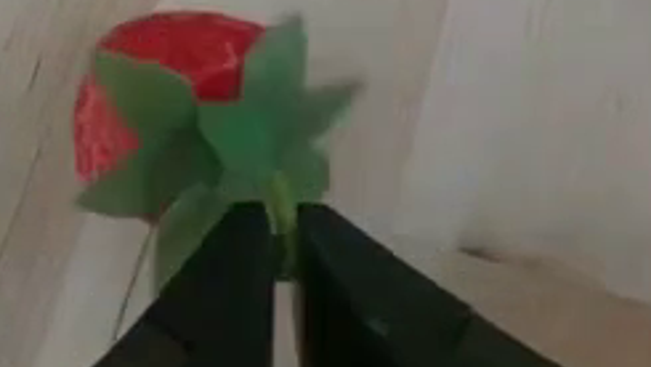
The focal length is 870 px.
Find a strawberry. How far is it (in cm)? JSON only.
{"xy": [203, 118], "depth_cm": 12.7}
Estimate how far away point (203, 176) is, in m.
0.13
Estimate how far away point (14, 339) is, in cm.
13.5
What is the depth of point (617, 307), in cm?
11.4
